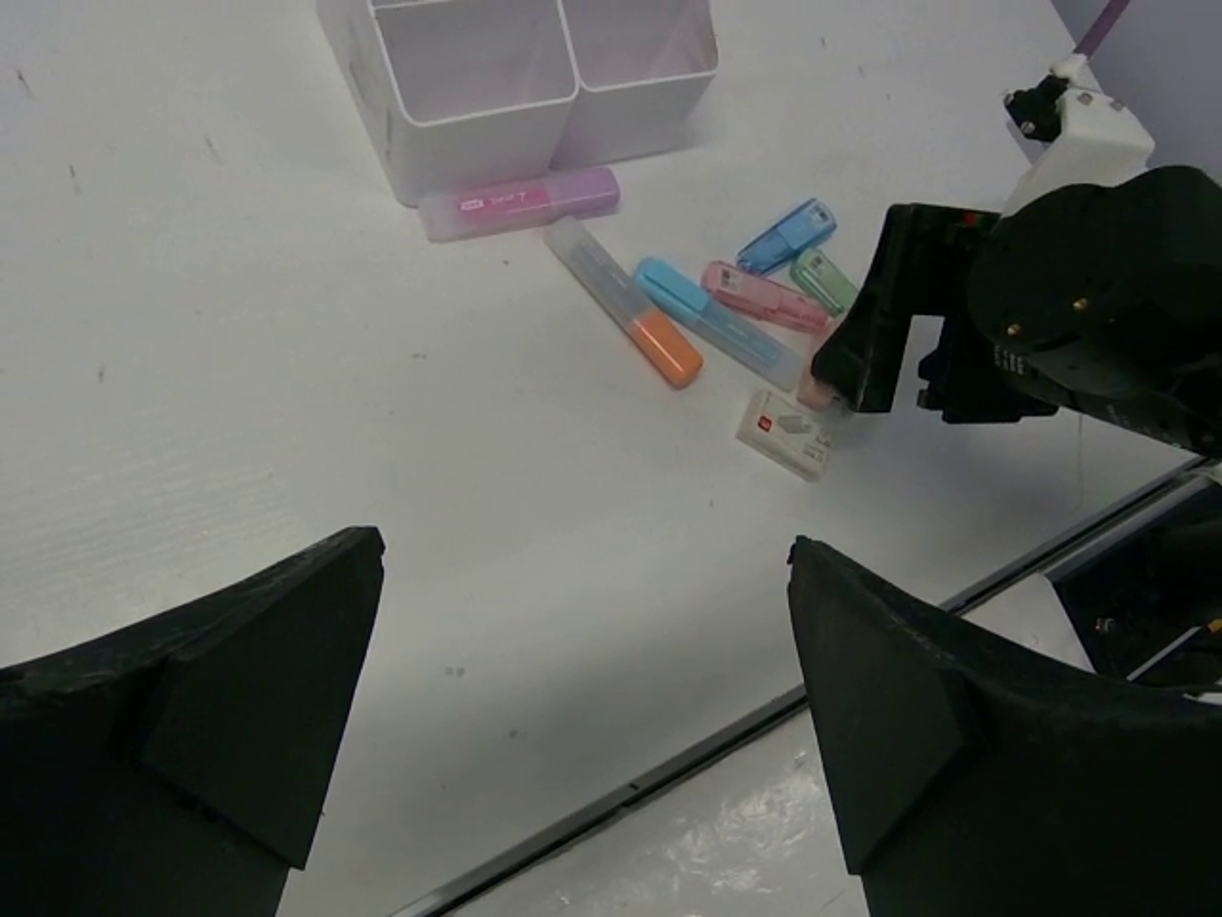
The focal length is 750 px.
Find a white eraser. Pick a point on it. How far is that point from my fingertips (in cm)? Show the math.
Where the fingertips would meet: at (580, 549), depth ~ 14.9 cm
White eraser: at (774, 428), depth ~ 43.0 cm
Ahead = object depth - fingertip depth = 43.0 - 14.9 = 28.1 cm
Right of the fingertips ~ 9.9 cm
Down from the fingertips ~ -3.8 cm
Straight-line distance = sqrt(ahead**2 + right**2 + down**2) = sqrt(28.1**2 + 9.9**2 + (-3.8)**2) = 30.0 cm
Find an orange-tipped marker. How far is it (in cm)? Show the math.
Location: (673, 354)
Edge pixels: (556, 224), (694, 379)
Size in the image = sqrt((694 - 556)**2 + (379 - 224)**2) = 208 px
True size ~ 12.0 cm
Depth = focal length * true size / size in the image = 750 * 12.0 / 208 = 43.3 cm
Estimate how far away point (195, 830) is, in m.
0.085
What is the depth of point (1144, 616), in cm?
49.2
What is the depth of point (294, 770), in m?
0.111
